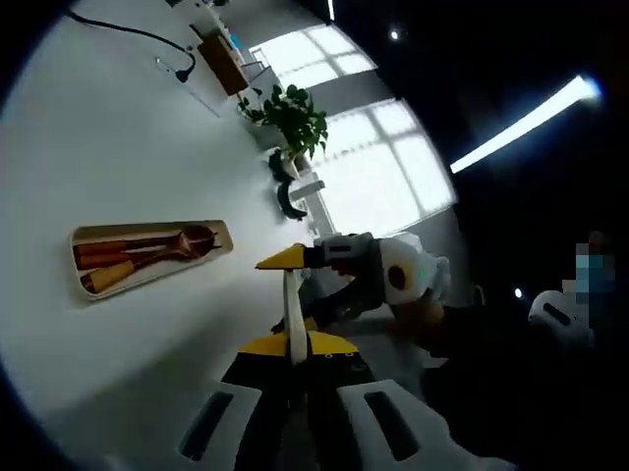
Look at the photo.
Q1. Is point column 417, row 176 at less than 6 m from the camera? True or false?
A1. true

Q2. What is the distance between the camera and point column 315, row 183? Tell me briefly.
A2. The z-distance from the camera to point column 315, row 183 is 1.31 m.

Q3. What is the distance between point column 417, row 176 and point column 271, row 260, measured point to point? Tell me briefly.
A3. The 3D distance between point column 417, row 176 and point column 271, row 260 comes to 2.81 m.

